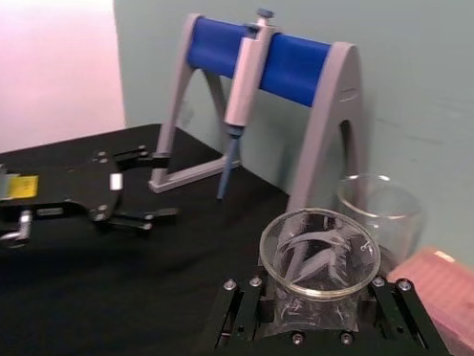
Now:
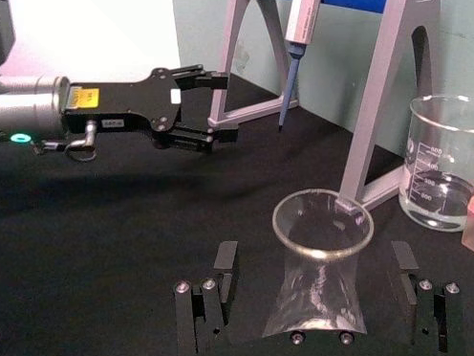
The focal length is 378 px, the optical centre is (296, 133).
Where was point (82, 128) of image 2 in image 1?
[15, 217]
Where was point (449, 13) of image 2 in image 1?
[373, 101]
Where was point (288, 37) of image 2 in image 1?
[227, 120]
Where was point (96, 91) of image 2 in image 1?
[33, 179]
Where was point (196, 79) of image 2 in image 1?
[137, 160]
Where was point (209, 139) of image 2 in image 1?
[148, 226]
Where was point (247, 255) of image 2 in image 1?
[183, 336]
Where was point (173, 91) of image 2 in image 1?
[114, 176]
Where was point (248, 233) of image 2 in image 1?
[185, 312]
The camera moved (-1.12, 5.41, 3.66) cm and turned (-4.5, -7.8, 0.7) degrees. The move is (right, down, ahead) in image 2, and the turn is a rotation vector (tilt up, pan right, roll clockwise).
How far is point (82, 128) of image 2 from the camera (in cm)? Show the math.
In image 1: (15, 217)
Lens distortion: small
With the camera's turn undone = (15, 217) rotated by (4.5, 7.8, -0.7) degrees = (92, 183)
Disparity in y = 183 − 128 = 55 px
Pixels from centre = 183 − 133 = 50 px
Depth = (focal length × move down − pixels from centre × move ahead) ÷ disparity = (378 × 5.41 − 50 × 3.66) ÷ 55 = (2044.98 − 183) ÷ 55 = 1861.98 ÷ 55 = 33.9 cm
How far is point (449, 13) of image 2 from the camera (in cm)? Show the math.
In image 1: (373, 101)
Lens distortion: small
With the camera's turn undone = (373, 101) rotated by (4.5, 7.8, -0.7) degrees = (429, 68)
Disparity in y = 68 − 13 = 55 px
Pixels from centre = 68 − 133 = -65 px
Depth = (focal length × move down − pixels from centre × move ahead) ÷ disparity = (378 × 5.41 − (-65) × 3.66) ÷ 55 = (2044.98 − (-237.9)) ÷ 55 = 2282.88 ÷ 55 = 41.5 cm
